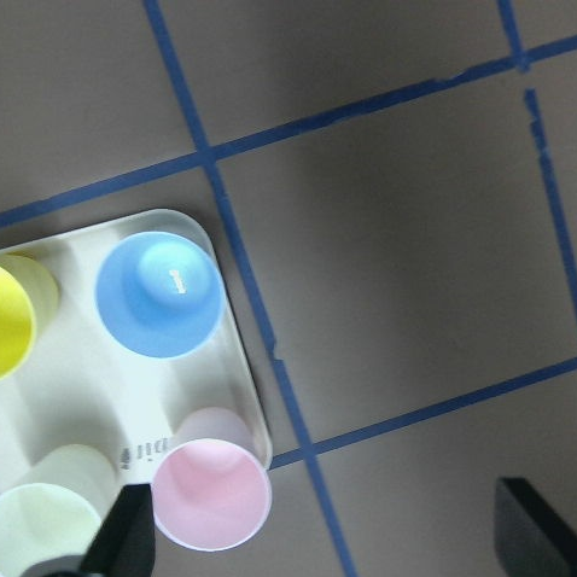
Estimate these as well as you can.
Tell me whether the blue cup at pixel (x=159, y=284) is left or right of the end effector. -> left
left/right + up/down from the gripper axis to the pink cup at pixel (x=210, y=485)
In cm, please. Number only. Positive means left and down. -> (6.0, 10.2)
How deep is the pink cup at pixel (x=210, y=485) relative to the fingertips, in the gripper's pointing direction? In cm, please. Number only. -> 21.6
